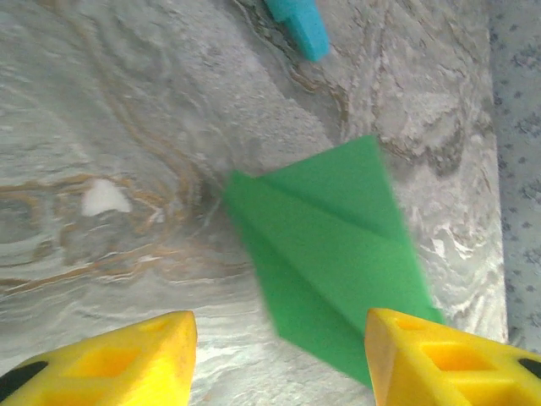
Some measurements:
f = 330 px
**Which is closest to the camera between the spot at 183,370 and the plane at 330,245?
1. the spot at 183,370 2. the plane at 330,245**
1.

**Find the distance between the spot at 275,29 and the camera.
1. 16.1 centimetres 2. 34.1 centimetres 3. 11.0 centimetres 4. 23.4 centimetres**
4.

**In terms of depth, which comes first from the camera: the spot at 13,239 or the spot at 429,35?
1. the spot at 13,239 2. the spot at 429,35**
1.

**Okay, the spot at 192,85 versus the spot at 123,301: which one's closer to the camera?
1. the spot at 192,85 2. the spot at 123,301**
2.

